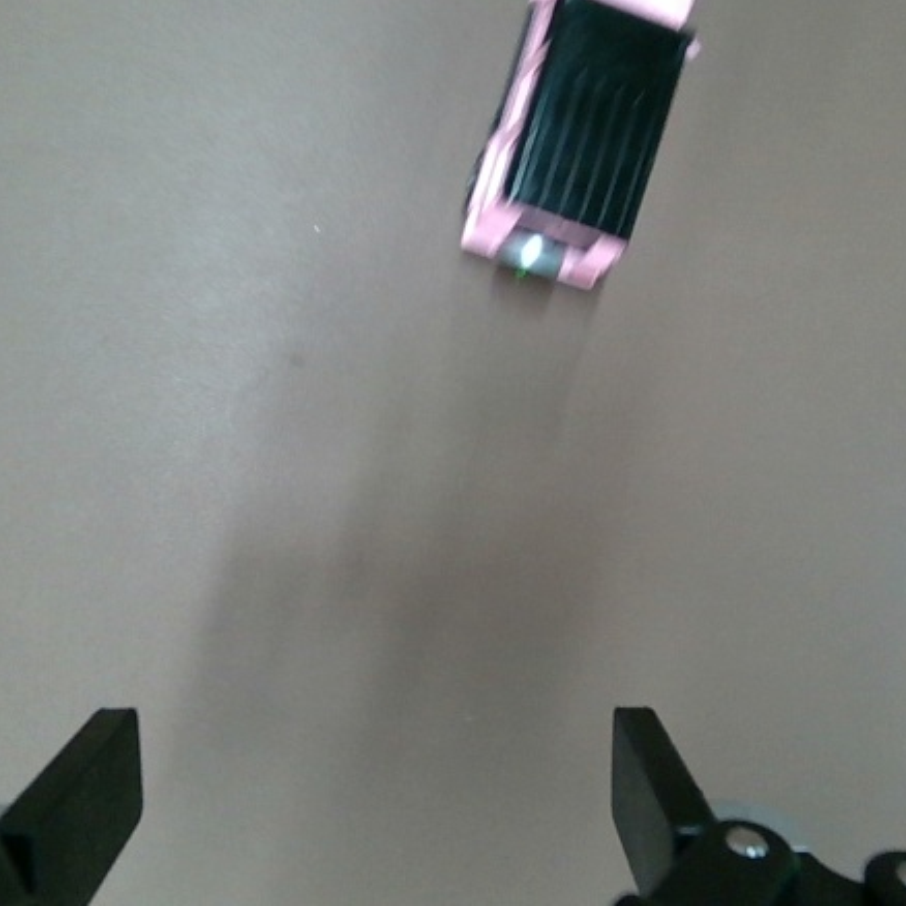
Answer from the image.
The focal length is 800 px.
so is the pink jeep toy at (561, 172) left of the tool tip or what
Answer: No
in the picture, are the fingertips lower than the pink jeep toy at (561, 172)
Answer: Yes.
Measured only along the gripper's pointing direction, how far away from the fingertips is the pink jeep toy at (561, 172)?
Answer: 8.9 cm or so.
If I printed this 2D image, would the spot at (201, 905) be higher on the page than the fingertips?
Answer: No.
